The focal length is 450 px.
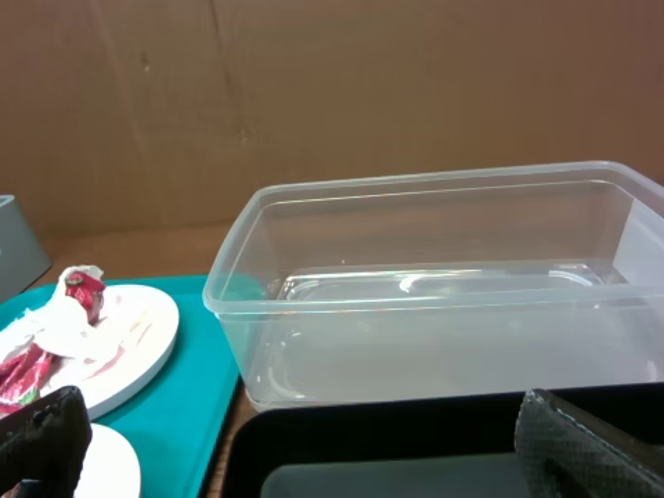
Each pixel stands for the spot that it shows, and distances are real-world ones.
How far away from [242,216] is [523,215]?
0.824 feet

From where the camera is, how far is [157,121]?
0.577 meters

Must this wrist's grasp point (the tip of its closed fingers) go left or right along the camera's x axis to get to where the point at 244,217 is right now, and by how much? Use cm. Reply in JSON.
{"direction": "left", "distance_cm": 6.7}

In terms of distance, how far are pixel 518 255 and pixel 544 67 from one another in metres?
0.244

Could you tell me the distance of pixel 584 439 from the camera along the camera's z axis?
76 mm

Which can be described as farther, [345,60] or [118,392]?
[345,60]

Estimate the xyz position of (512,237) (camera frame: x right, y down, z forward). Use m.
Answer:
(0.167, -0.011, 0.431)

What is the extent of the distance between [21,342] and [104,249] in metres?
0.224

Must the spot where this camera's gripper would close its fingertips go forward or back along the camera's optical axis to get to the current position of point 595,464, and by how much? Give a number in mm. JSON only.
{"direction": "back", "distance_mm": 21}

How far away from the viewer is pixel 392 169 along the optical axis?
1.973 feet

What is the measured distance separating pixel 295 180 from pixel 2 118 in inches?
16.27

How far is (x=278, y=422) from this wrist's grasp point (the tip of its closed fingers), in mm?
192

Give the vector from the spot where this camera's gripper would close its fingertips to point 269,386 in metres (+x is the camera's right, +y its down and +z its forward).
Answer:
(-0.037, 0.062, 0.217)

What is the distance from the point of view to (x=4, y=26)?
522 millimetres

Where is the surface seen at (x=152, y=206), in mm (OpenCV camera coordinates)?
(-264, -62, 642)

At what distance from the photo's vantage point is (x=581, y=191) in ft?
1.313

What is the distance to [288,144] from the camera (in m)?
0.589

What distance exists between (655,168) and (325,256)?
44.7 cm

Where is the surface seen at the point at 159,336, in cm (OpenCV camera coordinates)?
(-15.8, 8.0, 40.0)

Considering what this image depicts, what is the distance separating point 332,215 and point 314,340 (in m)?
0.173

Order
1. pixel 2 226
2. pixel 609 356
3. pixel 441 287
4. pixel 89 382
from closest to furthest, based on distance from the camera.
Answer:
pixel 609 356 → pixel 89 382 → pixel 441 287 → pixel 2 226

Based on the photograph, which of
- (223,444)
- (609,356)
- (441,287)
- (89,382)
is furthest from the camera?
(441,287)

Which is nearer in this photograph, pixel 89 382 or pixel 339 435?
pixel 339 435

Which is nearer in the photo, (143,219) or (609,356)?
(609,356)

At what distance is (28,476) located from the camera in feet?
0.241

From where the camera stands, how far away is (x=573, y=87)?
54.3cm

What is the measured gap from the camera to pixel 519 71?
535 millimetres
